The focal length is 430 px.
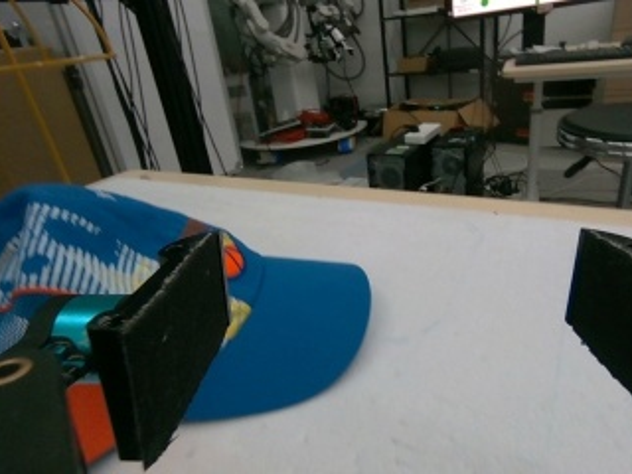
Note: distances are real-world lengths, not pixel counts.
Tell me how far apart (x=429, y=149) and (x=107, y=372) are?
176.0 cm

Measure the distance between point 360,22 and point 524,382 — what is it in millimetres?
3624

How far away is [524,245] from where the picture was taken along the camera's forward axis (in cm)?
33.0

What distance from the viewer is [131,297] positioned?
73 millimetres

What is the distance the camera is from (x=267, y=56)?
120.75 inches

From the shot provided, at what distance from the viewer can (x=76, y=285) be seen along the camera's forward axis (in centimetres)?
20.4

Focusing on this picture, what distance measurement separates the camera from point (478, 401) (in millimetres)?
207

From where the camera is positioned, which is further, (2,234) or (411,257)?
(411,257)

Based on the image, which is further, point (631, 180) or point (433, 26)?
point (433, 26)

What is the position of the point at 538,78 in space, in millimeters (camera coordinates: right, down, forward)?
(657, -470, 1210)

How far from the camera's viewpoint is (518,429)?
0.190 meters

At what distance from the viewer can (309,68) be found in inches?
126.64

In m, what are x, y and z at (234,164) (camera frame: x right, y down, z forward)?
(-0.486, -0.434, 2.632)

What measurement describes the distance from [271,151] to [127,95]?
1.817m

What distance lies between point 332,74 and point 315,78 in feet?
1.226

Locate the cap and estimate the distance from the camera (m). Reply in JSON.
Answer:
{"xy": [64, 267], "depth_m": 0.204}

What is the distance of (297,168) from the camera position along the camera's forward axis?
287.0cm

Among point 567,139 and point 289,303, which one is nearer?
point 289,303
